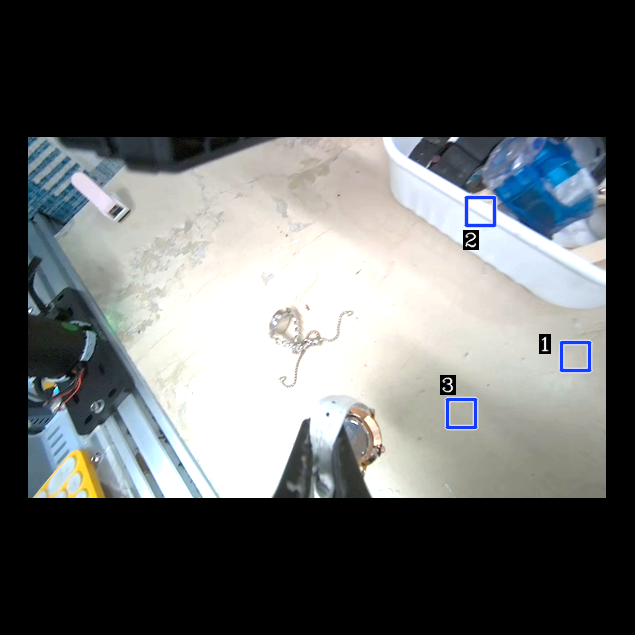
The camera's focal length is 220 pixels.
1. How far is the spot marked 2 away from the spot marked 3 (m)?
0.152 m
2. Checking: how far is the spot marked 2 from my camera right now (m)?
0.161 m
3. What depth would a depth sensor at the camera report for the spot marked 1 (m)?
0.178 m
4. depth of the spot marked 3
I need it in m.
0.186 m
